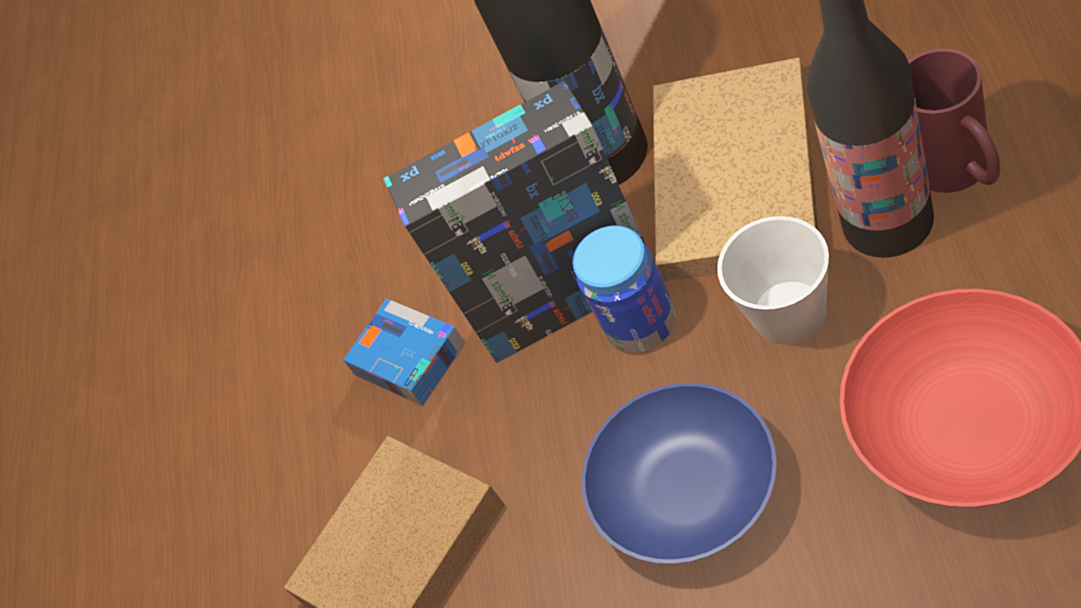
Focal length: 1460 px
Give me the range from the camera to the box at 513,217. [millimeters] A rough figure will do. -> Its depth is about 1145 millimeters.
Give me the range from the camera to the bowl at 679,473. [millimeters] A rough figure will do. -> Its depth is about 1153 millimeters.
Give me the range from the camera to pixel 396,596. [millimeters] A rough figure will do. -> Its depth is about 1136 millimeters.
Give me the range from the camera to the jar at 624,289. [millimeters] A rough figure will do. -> Its depth is about 1155 millimeters.
